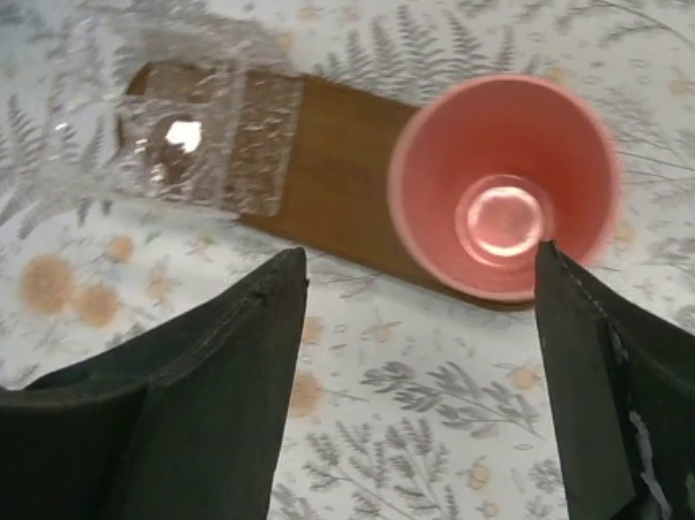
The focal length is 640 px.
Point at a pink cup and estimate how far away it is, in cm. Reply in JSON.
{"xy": [506, 167], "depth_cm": 36.2}
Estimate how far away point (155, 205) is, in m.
0.417
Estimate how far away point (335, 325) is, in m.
0.394
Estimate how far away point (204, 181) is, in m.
0.389
